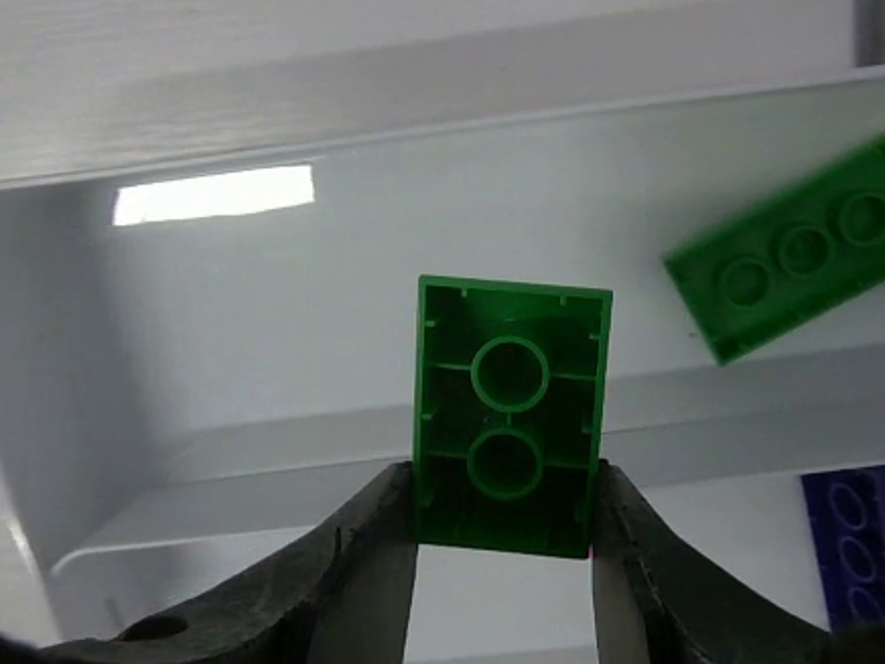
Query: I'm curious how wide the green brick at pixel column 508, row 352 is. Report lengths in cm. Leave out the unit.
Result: 3.3
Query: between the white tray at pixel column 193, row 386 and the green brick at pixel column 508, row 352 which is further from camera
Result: white tray
